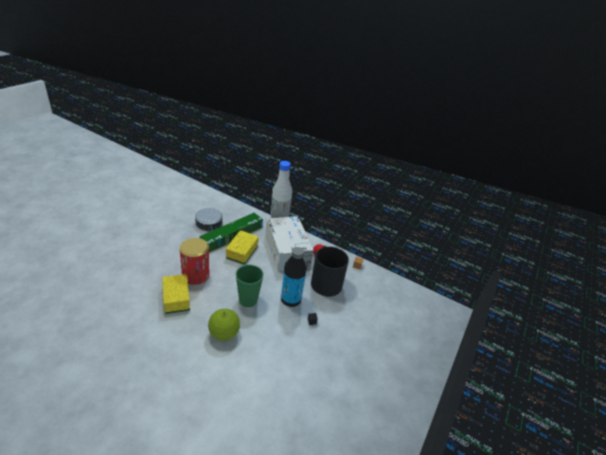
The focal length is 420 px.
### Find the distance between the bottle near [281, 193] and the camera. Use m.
Looks like 1.27 m.

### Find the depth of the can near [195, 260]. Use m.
The can near [195, 260] sits about 1.07 m away.

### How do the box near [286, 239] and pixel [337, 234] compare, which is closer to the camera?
The box near [286, 239] is nearer the lens.

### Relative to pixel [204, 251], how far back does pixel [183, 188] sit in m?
Approximately 0.41 m.

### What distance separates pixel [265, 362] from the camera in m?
It's about 0.96 m away.

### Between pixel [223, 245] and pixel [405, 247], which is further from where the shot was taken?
Pixel [405, 247], it's more distant.

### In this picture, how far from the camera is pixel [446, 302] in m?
That's 1.18 m.

